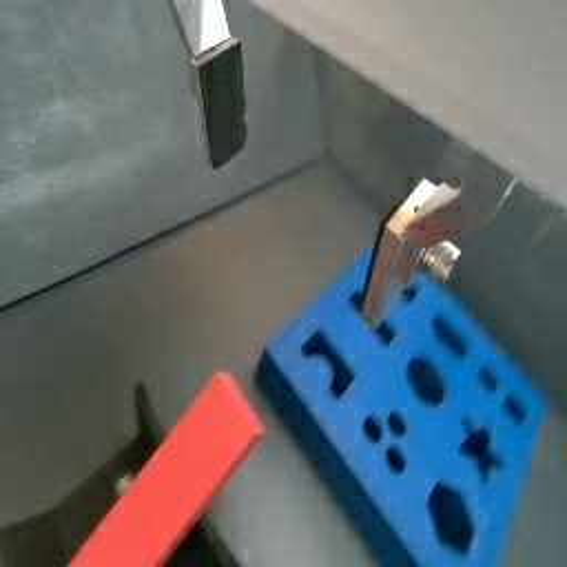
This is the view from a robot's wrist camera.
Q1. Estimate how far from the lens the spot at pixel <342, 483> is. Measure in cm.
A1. 30.4 cm

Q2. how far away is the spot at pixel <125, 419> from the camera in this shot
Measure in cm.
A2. 30.6 cm

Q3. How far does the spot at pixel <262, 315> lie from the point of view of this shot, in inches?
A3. 15.8 in

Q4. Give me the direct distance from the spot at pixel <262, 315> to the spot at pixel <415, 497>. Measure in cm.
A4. 20.4 cm

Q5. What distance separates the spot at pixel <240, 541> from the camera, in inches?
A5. 11.2 in

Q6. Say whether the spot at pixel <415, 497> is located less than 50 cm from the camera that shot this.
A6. yes

